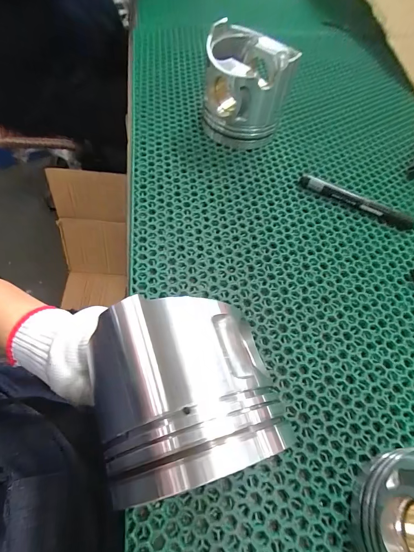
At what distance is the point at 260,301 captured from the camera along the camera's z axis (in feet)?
0.970

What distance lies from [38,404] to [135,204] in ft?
0.900

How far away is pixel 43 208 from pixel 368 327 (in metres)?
1.226

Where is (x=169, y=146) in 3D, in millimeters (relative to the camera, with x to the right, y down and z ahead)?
(-51, -169, 406)

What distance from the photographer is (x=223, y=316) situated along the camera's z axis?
0.170m

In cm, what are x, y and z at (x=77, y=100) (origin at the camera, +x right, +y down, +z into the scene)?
(-41.1, -54.7, 97.2)

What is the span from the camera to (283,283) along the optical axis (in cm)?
30.9

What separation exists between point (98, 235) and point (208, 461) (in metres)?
0.945

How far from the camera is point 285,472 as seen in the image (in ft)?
0.712

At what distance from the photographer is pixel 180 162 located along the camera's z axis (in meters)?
0.392

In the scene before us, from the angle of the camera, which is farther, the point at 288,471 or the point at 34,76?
the point at 34,76

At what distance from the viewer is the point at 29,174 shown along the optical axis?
1127 millimetres

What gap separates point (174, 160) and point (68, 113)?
87.0cm

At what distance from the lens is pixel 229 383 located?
14.2cm

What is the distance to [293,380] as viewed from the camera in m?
0.257

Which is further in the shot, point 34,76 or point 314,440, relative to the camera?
point 34,76

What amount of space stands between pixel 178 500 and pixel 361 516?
135 millimetres

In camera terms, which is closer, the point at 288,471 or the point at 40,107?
the point at 288,471

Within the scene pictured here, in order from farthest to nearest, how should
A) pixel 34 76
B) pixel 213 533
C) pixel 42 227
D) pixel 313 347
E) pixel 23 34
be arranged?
pixel 42 227 > pixel 34 76 > pixel 23 34 > pixel 313 347 > pixel 213 533

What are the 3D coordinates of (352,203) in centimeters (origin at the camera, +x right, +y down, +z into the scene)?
(17.7, -8.6, 37.3)

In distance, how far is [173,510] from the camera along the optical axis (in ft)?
0.644

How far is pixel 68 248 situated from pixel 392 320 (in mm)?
964

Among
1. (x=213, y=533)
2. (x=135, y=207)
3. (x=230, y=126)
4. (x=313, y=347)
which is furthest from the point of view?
(x=230, y=126)
